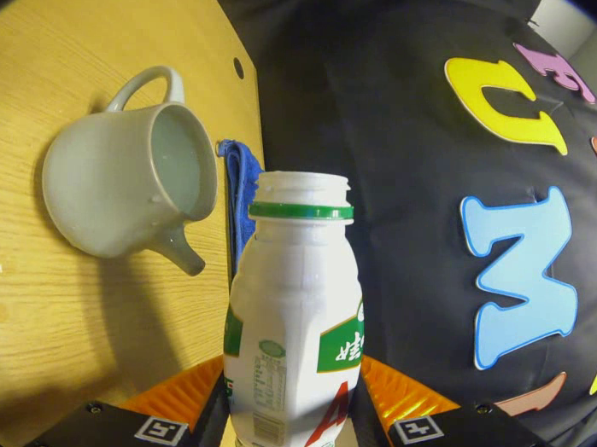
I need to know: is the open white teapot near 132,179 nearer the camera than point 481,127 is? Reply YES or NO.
YES.
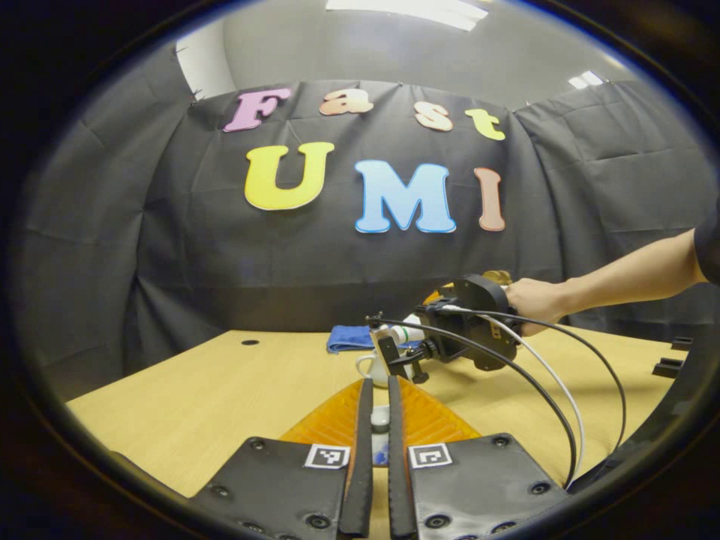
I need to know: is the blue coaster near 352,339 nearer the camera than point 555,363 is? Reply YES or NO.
NO.
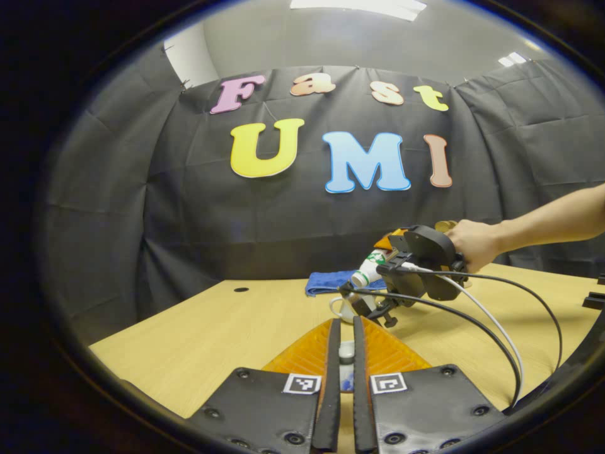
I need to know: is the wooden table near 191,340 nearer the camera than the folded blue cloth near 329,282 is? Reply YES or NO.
YES.
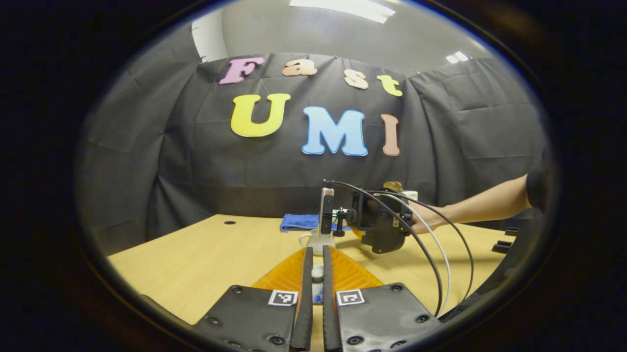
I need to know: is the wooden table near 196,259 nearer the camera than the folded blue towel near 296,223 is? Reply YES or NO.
YES.
